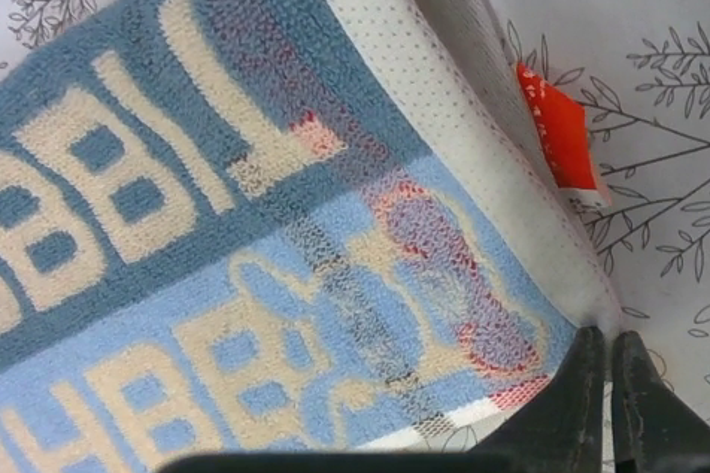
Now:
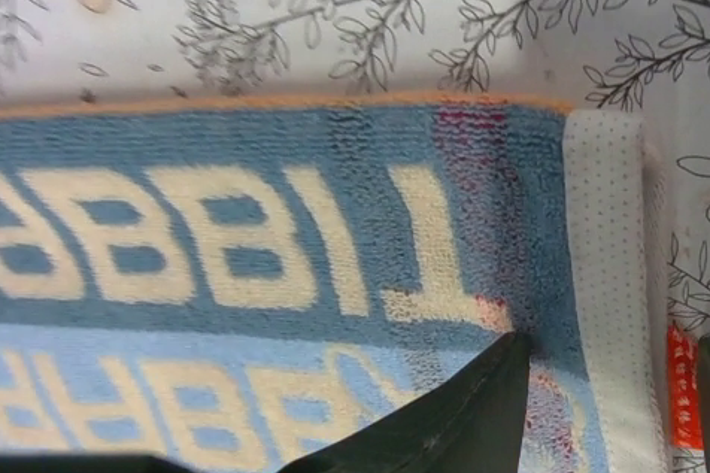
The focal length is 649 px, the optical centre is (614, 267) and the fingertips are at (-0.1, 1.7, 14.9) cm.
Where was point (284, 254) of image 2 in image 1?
[152, 175]
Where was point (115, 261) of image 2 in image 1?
[35, 263]
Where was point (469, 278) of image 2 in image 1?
[270, 111]
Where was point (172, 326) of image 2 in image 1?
[99, 312]
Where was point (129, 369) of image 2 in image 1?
[78, 388]
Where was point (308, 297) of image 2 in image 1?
[189, 212]
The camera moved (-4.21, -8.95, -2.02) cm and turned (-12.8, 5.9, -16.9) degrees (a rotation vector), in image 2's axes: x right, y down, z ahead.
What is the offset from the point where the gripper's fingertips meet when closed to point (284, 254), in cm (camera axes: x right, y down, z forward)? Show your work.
Same point in image 1: (152, 175)
Lens distortion: small
With the camera's turn undone = (152, 175) rotated by (12.8, -5.9, 16.9) degrees = (75, -164)
Shift in y = -164 − 254 = -418 px
Pixels from centre = -164 − 267 = -431 px
Depth = (focal length × move down − pixels from centre × move ahead) ÷ shift = (649 × (-8.95) − (-431) × (-2.02)) ÷ (-418) = (-5808.55 − 870.62) ÷ (-418) = -6679.17 ÷ (-418) = 16.0 cm
Right of the camera = (x − centre x) × depth ÷ focal length = (284 − 614) × 16.0 ÷ 649 = -8.1 cm
Down from the camera = (y − centre y) × depth ÷ focal length = (254 − 267) × 16.0 ÷ 649 = -0.3 cm
From the fingertips = (right, down, depth) − fingertips = (-8.1, -0.3, 16.0) − (-0.1, 1.7, 14.9) = (-8.0, -2.0, 1.1) cm
Is that point where the fingertips would close? no
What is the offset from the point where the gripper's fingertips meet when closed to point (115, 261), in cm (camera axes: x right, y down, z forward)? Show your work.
Same point in image 1: (35, 263)
Lens distortion: small
With the camera's turn undone = (35, 263) rotated by (12.8, -5.9, 16.9) degrees = (-85, -103)
Shift in y = -103 − 261 = -364 px
Pixels from centre = -103 − 267 = -370 px
Depth = (focal length × move down − pixels from centre × move ahead) ÷ shift = (649 × (-8.95) − (-370) × (-2.02)) ÷ (-364) = (-5808.55 − 747.4) ÷ (-364) = -6555.95 ÷ (-364) = 18.0 cm
Right of the camera ≈ -14.0 cm
Down from the camera ≈ -0.2 cm
From the fingertips = (right, down, depth) − fingertips = (-14.0, -0.2, 18.0) − (-0.1, 1.7, 14.9) = (-13.9, -1.9, 3.1) cm
Is that point where the fingertips would close? no
